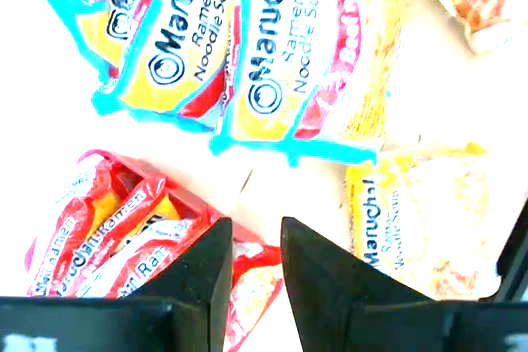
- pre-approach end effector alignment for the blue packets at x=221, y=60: Left by 12 millimetres, up by 51 millimetres.
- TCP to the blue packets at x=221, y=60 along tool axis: 111 millimetres.
